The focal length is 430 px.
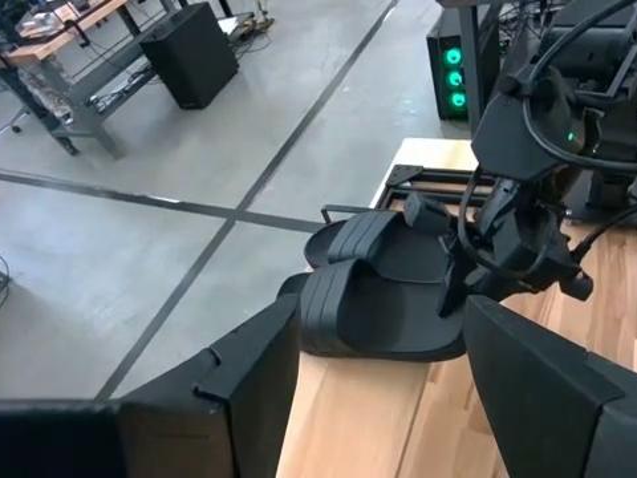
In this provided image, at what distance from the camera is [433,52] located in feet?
7.138

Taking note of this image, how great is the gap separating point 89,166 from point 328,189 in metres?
2.091

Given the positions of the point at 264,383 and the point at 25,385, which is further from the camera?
the point at 25,385

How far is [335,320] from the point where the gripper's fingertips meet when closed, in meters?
0.337

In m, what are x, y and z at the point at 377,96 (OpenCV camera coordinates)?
(0.396, -0.949, 2.842)

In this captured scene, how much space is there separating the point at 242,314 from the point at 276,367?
1916mm

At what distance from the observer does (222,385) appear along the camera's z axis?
0.063 meters

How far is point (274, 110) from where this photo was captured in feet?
10.258

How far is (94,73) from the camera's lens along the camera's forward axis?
320.1 centimetres

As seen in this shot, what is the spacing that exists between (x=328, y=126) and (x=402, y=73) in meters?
0.685

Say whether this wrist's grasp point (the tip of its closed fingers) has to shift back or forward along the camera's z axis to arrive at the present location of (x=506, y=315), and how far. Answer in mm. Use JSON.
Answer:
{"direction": "back", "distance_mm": 20}

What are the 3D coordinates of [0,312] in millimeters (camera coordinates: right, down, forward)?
(-1754, 409, 2493)

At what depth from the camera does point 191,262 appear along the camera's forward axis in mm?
2286

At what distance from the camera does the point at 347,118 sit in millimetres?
2770

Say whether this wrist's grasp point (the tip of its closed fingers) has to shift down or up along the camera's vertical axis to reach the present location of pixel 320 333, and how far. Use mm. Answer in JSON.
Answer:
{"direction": "down", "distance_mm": 80}

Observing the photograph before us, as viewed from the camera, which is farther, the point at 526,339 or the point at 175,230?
the point at 175,230

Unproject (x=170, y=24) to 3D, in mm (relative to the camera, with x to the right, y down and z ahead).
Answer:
(-1101, -1604, 3298)

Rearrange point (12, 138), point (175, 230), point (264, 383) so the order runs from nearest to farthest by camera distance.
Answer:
point (264, 383) < point (175, 230) < point (12, 138)

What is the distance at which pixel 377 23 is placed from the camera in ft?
11.827

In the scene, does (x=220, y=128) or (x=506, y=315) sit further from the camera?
(x=220, y=128)

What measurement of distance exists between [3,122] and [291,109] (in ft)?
10.744

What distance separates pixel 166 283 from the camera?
2.234 m

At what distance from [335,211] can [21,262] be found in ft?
9.333

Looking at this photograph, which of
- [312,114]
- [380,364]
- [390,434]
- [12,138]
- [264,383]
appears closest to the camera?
[264,383]

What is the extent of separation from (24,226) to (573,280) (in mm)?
3497

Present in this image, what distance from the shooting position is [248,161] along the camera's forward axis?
2.776 metres

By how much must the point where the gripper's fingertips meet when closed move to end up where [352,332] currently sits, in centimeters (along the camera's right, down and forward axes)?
(1.7, 7.6, 33.2)
